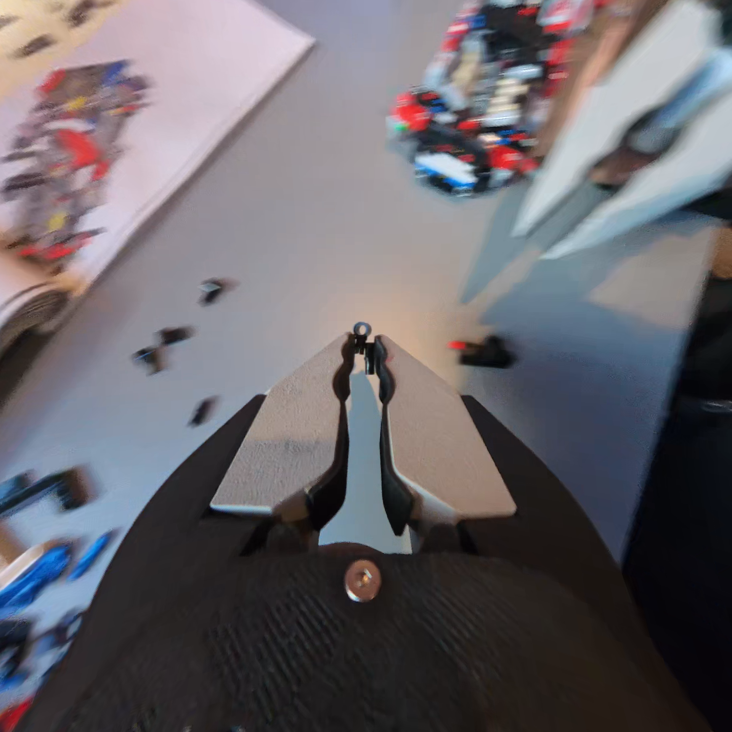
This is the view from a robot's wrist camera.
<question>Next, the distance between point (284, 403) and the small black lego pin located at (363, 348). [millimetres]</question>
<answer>Approximately 63 millimetres.</answer>
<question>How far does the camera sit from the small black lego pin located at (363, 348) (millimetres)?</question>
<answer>Approximately 147 millimetres.</answer>
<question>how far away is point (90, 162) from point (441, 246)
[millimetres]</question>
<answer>Approximately 238 millimetres.</answer>
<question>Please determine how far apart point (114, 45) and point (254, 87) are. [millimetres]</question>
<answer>Approximately 101 millimetres.</answer>
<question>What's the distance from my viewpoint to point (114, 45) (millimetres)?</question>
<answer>Approximately 217 millimetres.</answer>
